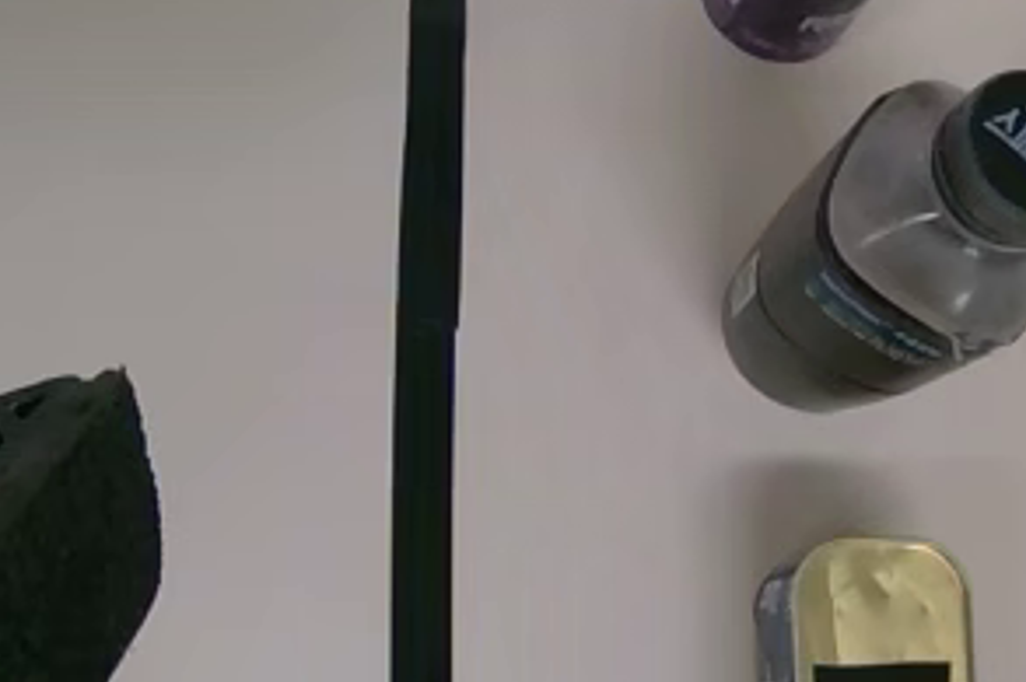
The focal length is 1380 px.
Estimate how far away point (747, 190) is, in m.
0.483
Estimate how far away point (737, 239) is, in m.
0.477
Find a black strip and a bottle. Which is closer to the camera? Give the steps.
Black strip: pixel (428, 250), depth ≈ 44.5 cm
Bottle: pixel (912, 257), depth ≈ 34.8 cm
Comparison: 34.8 < 44.5
Closer: bottle
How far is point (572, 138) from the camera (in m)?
0.469
